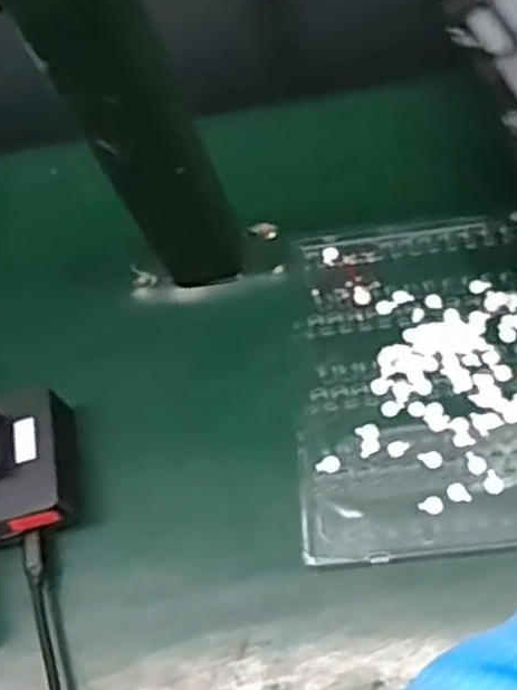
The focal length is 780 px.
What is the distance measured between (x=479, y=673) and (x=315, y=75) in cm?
101.3

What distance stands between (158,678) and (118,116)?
11.06 inches

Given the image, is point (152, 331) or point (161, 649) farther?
point (152, 331)

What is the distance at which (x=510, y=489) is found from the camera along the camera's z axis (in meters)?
0.40

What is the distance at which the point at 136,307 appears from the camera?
20.30 inches

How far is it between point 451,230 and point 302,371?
0.439ft

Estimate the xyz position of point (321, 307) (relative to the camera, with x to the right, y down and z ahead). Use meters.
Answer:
(0.040, -0.022, 0.479)

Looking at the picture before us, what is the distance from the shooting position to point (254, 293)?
496 millimetres

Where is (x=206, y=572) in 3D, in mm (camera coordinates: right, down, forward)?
(-27, 124, 422)

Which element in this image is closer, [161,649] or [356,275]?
[161,649]

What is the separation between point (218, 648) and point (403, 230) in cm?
27.4

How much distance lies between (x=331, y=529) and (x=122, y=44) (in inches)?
10.21

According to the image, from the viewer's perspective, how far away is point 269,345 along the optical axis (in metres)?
0.47

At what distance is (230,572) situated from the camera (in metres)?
0.42

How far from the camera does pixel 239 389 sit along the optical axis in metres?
0.47

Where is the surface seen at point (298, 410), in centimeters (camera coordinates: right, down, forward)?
(2.5, 3.9, 44.7)

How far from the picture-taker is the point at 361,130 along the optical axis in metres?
0.67

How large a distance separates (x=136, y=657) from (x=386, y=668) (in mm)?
130

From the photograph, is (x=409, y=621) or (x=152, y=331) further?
(x=152, y=331)

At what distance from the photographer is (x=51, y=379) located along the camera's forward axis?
492 mm

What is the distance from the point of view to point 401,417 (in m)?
0.43
